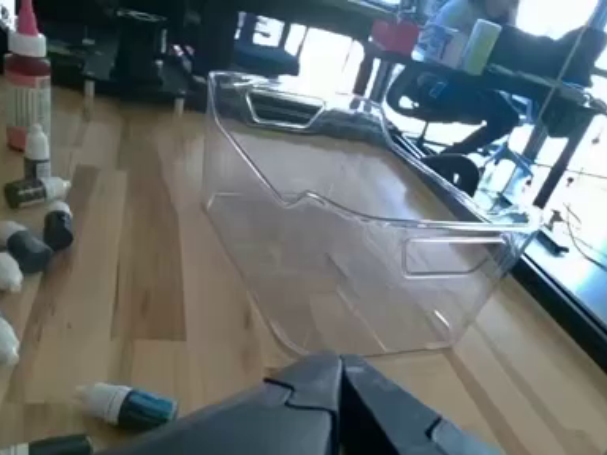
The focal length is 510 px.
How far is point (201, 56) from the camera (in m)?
0.956
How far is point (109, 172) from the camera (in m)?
0.457
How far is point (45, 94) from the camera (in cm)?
43.1
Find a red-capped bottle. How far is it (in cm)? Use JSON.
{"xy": [26, 63], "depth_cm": 41.4}
